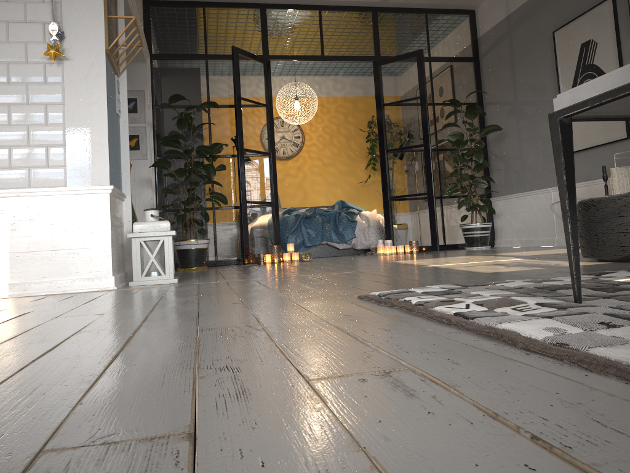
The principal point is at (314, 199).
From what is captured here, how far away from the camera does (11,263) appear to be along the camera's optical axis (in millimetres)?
3015

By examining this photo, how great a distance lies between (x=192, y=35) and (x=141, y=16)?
0.57 meters

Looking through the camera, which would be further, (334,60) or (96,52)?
(334,60)

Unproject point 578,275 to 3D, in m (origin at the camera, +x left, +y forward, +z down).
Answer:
(-0.60, 1.25, 0.17)

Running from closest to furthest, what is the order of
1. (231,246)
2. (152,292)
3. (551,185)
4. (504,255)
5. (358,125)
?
(152,292) < (504,255) < (551,185) < (231,246) < (358,125)

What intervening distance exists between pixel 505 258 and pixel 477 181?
2427 millimetres

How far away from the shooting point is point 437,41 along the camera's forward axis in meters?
6.76

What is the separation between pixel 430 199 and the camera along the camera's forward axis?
6114 millimetres

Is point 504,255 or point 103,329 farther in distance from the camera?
point 504,255

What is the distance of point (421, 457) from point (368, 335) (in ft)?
2.00

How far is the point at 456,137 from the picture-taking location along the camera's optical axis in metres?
5.94

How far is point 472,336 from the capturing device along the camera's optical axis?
3.42ft

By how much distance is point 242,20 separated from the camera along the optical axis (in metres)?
6.28

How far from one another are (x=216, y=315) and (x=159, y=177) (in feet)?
15.0

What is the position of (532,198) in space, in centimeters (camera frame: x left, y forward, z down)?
(-236, 589, -1)

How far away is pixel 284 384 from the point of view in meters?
0.78

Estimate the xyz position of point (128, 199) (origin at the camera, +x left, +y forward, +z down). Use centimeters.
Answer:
(127, 371, 0)

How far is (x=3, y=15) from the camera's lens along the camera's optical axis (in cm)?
310

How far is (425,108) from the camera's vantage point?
6177mm

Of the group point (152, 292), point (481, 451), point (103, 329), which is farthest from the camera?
point (152, 292)

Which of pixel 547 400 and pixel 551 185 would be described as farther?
pixel 551 185

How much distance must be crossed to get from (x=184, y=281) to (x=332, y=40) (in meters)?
3.97

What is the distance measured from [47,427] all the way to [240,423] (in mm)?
237
